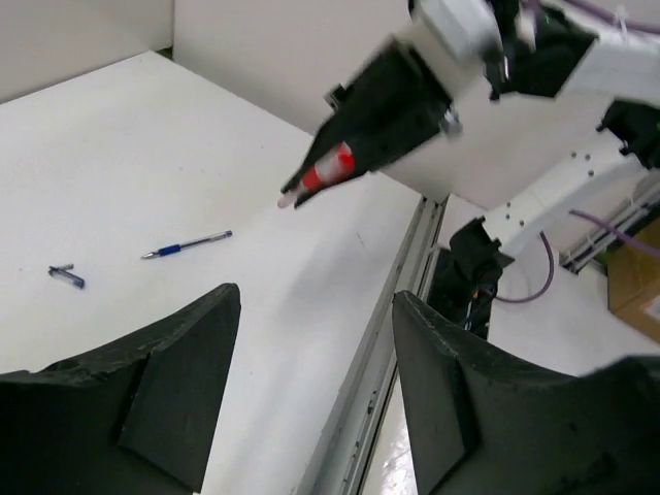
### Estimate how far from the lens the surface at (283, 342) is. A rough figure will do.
0.54 m

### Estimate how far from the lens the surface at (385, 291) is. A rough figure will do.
0.66 m

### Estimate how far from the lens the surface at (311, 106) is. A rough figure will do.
0.91 m

